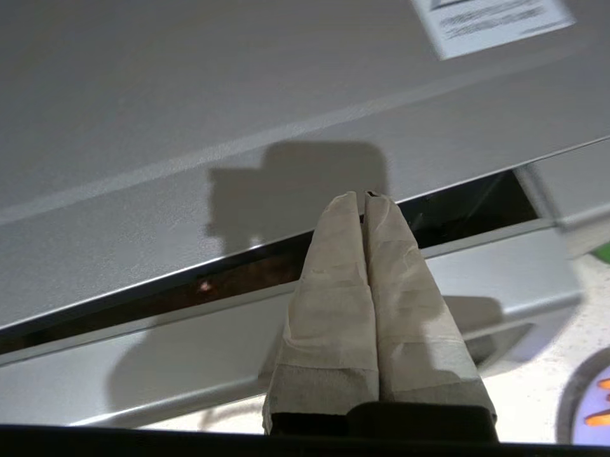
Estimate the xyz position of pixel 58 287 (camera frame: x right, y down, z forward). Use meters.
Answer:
(-0.084, 0.020, 0.141)

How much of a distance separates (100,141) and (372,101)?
0.106 meters

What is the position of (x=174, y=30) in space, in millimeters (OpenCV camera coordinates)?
(-55, -84, 175)

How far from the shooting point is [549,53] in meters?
0.150

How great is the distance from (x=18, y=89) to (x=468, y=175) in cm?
18.5

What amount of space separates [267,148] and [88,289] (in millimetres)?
78

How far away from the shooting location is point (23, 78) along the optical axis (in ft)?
0.576

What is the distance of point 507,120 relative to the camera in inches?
5.65

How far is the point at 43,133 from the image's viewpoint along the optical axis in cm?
16.5

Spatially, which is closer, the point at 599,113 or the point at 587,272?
the point at 599,113

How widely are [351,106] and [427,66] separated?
34 millimetres

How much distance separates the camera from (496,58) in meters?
0.152

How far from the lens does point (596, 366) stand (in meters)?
0.366

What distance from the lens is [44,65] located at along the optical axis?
177 mm

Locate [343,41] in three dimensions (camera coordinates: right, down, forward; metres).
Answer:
(0.015, -0.075, 0.162)

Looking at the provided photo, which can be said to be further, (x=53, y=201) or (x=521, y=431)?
(x=521, y=431)

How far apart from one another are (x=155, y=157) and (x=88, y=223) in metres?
0.034

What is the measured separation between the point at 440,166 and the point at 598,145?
57mm

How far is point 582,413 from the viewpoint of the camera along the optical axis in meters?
0.347

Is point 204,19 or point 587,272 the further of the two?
point 587,272

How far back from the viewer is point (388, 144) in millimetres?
146
